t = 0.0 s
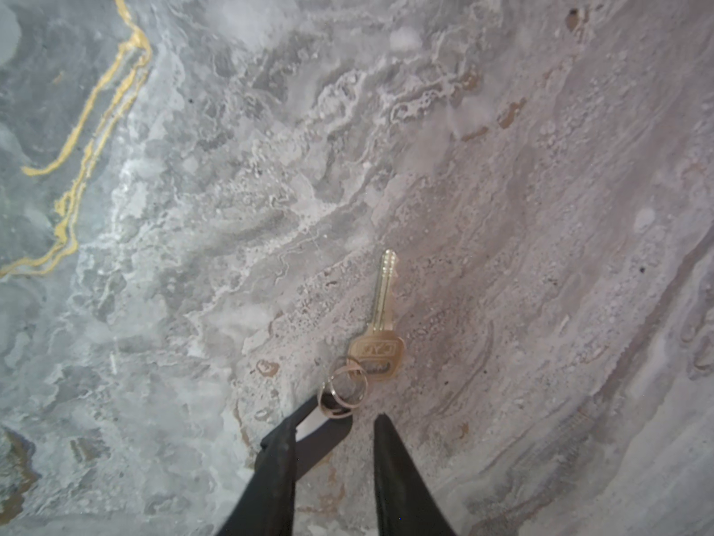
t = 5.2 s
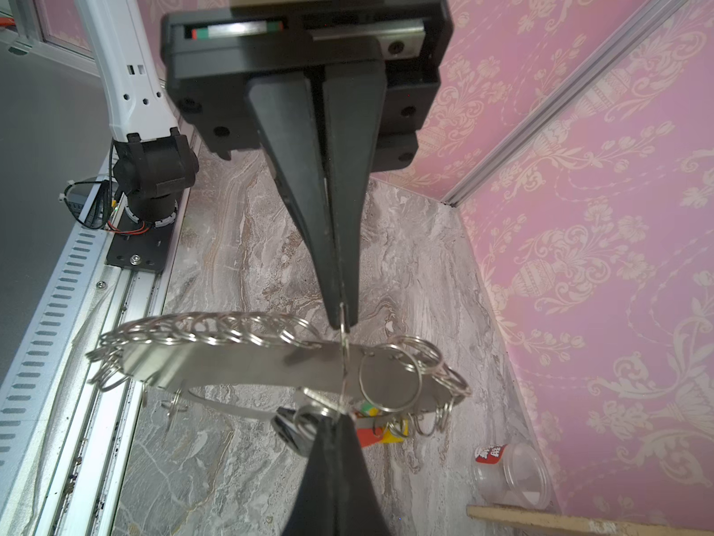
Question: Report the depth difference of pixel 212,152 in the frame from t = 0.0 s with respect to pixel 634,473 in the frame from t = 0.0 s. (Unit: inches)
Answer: -4.3 inches

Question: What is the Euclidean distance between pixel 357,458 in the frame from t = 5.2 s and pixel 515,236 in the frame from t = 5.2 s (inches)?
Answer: 32.7 inches

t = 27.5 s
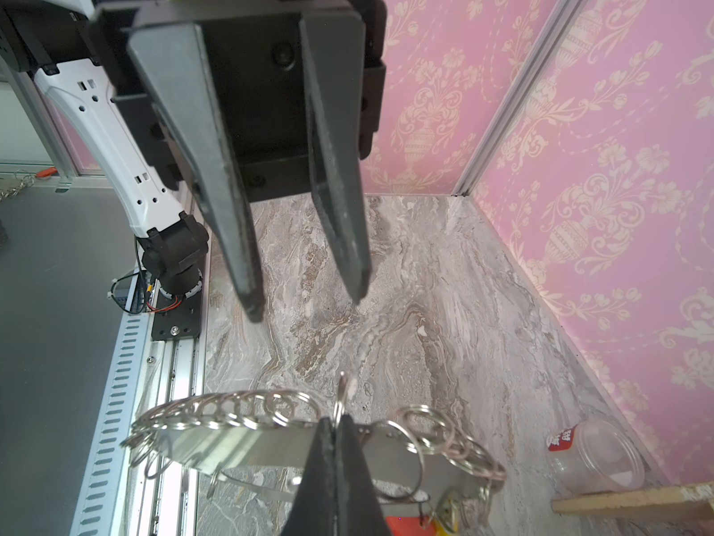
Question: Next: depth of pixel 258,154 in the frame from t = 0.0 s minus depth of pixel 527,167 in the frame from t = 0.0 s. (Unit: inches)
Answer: -1.0 inches

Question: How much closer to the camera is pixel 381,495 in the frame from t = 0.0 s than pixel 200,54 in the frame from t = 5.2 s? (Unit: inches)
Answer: 0.9 inches

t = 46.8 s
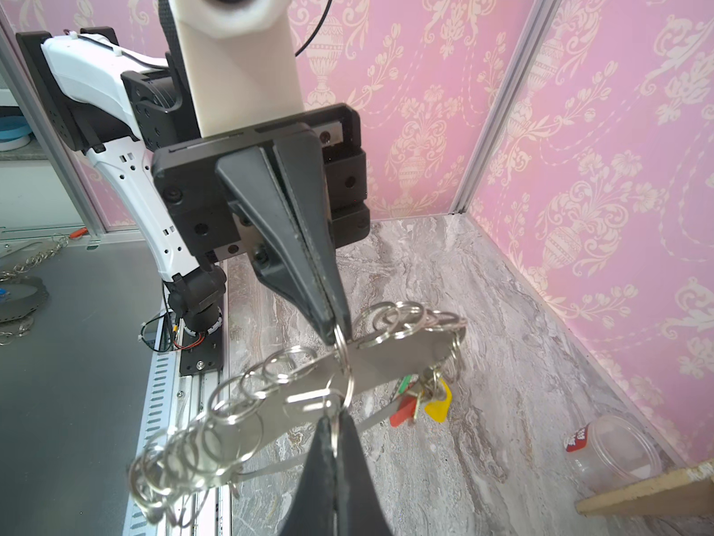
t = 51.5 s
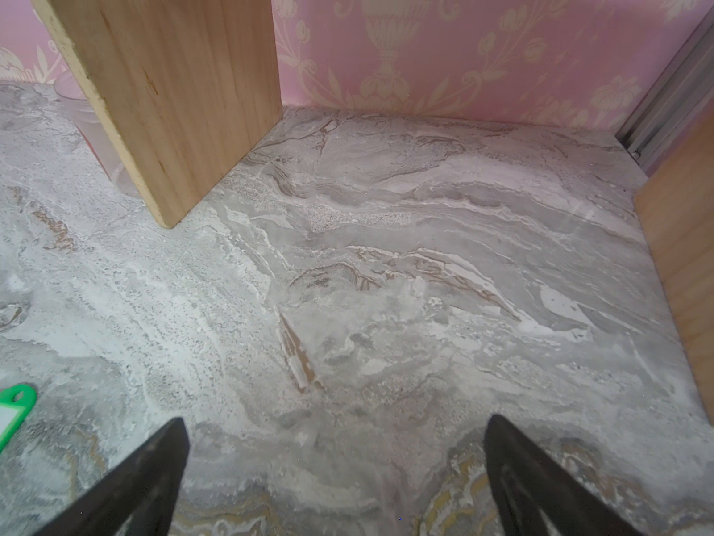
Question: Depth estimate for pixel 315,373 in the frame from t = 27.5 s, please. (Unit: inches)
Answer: 19.4 inches

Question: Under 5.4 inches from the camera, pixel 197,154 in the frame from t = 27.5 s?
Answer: Yes

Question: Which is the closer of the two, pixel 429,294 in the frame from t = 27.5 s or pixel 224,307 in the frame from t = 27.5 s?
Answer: Pixel 224,307 in the frame from t = 27.5 s

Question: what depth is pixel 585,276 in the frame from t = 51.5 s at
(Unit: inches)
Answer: 9.6 inches

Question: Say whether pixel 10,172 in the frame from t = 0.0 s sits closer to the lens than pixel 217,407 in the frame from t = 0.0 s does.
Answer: Yes

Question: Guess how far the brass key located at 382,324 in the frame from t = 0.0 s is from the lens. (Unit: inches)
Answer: 4.9 inches

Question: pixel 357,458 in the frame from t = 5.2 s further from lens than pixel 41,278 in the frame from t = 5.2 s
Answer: No

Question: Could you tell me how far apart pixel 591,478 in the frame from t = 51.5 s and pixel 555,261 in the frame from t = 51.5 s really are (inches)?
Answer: 5.5 inches

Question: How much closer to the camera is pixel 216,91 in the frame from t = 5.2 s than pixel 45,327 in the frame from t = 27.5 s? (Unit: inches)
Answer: 13.0 inches

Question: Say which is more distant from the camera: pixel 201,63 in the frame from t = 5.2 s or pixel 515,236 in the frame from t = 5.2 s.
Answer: Pixel 515,236 in the frame from t = 5.2 s

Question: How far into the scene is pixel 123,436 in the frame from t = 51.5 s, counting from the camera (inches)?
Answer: 6.0 inches

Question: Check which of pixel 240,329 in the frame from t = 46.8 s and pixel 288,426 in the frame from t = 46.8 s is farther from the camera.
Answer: Pixel 240,329 in the frame from t = 46.8 s

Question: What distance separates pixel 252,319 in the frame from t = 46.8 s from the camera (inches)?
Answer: 23.5 inches

